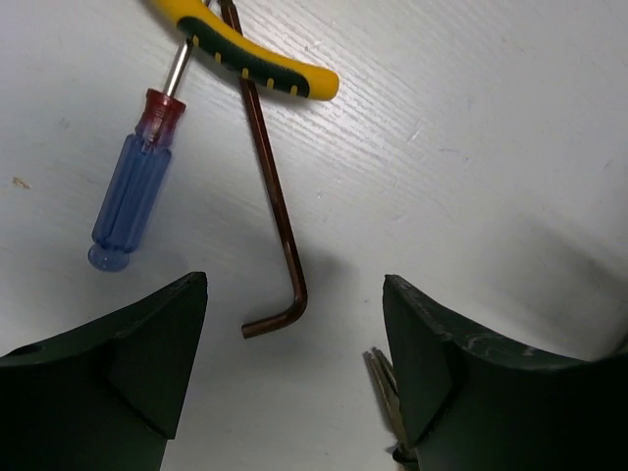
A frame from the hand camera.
I need to move sideways to line up with the hex key located at <280, 321>, and the move is seven millimetres to the left.
The left/right displacement of the blue-handled screwdriver located at <144, 156> relative to the tool tip is fifty-seven millimetres to the left.
